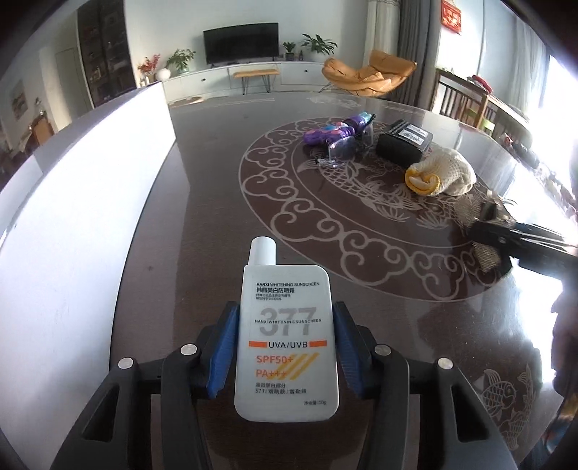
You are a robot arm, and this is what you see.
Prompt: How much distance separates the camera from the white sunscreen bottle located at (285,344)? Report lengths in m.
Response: 0.098

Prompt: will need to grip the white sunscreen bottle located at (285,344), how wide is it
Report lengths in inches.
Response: 1.8

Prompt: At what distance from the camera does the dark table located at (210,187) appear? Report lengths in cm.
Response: 20.5

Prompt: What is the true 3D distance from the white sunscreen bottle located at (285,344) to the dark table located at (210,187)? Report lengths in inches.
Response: 6.6

